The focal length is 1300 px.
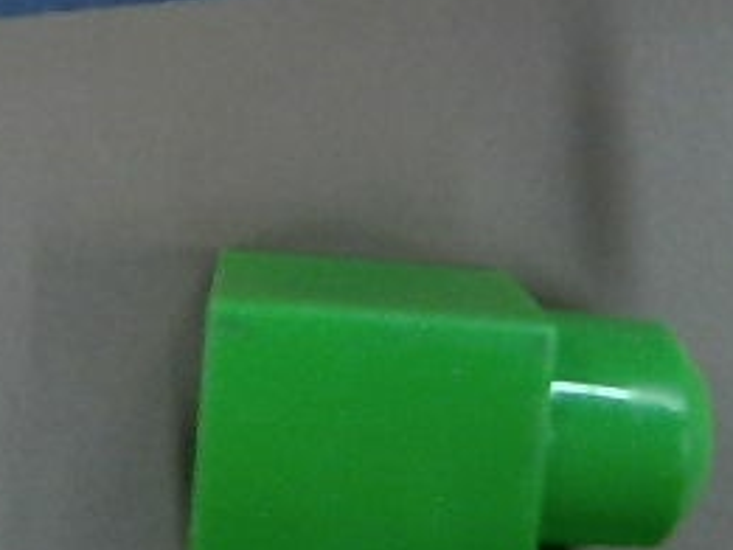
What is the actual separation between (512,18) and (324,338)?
53 millimetres

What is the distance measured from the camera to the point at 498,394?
141 mm

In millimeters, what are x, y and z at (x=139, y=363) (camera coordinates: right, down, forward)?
(-30, 11, 171)

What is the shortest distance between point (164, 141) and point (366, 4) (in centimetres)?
3.1

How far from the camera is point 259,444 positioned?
0.140 m

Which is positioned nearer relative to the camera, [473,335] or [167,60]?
[473,335]

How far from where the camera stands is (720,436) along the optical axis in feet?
0.581

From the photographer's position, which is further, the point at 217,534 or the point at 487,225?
the point at 487,225

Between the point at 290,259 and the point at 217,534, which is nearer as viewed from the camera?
the point at 217,534

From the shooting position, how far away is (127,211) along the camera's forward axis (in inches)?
6.58

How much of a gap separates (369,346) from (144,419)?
4.6 centimetres

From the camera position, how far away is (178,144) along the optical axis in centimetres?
16.6

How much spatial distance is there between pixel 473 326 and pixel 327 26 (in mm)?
47

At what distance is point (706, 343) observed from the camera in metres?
0.175

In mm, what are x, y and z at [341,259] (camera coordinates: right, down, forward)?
(-3, -2, 169)

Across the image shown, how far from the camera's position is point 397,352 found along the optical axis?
0.139 meters

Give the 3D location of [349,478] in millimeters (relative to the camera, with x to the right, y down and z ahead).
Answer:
(-2, 21, 141)

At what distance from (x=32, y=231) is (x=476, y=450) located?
6.5cm

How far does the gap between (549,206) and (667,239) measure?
1.6 centimetres

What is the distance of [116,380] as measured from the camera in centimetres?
17.1

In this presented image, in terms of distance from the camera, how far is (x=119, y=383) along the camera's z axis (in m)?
0.171
